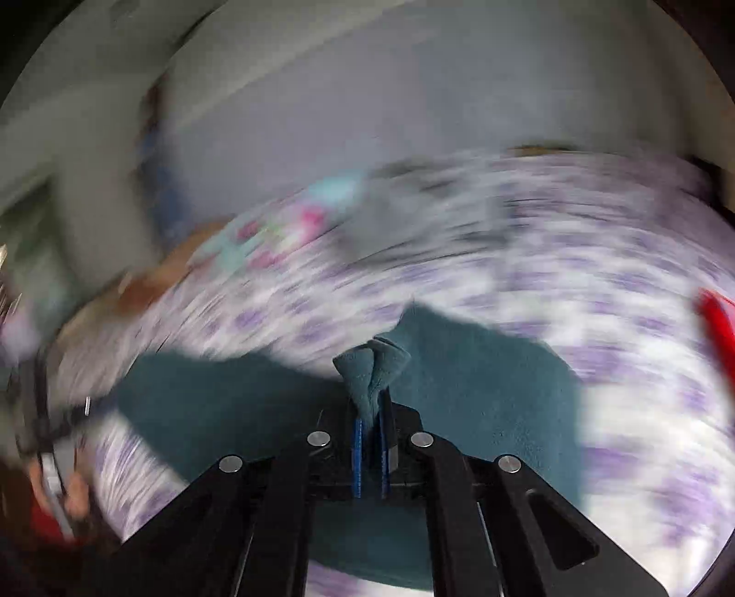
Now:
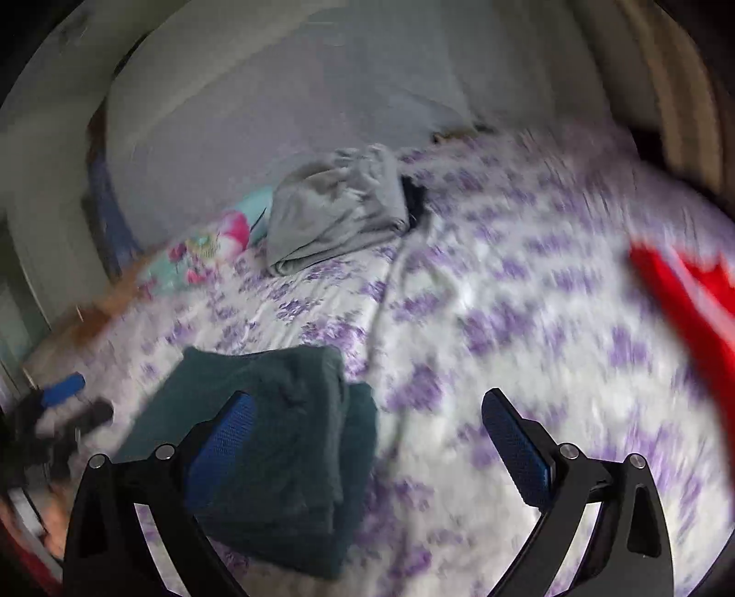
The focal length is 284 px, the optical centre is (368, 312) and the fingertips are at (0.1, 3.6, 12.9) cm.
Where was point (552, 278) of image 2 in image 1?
[634, 317]
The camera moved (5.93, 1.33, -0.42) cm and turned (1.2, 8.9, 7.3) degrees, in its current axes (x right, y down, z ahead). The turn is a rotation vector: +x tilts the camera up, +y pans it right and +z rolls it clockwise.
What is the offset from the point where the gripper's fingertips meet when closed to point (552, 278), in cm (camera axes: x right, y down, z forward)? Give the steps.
Same point in image 1: (634, 317)
Lens distortion: too large to triangulate
Depth ≈ 23.1 cm
Right of the camera ≈ 17.7 cm
Down from the camera ≈ -3.3 cm
From the fingertips = (right, down, depth) - fingertips = (17.7, -3.3, 23.1) - (0.1, 3.6, 12.9) = (17.6, -6.9, 10.2) cm
Between the fingers? no
